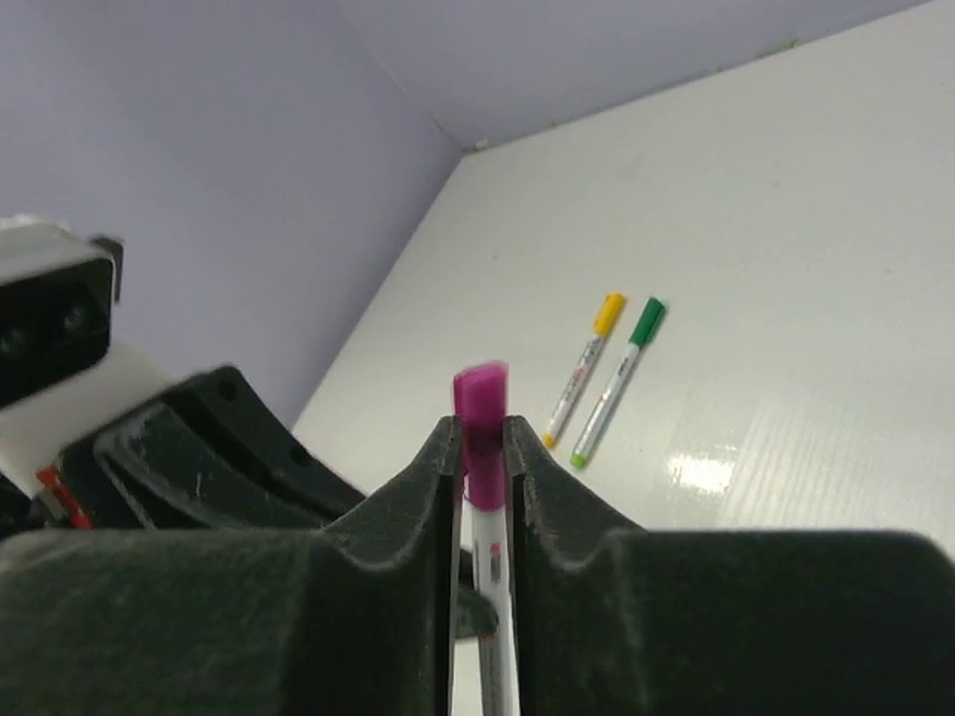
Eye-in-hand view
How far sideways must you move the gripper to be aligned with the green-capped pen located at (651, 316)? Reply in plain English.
About 12.5 centimeters right.
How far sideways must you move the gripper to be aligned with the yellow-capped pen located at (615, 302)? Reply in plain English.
About 10.6 centimeters right.
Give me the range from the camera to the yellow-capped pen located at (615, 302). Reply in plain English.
It's roughly 47.8 centimeters from the lens.
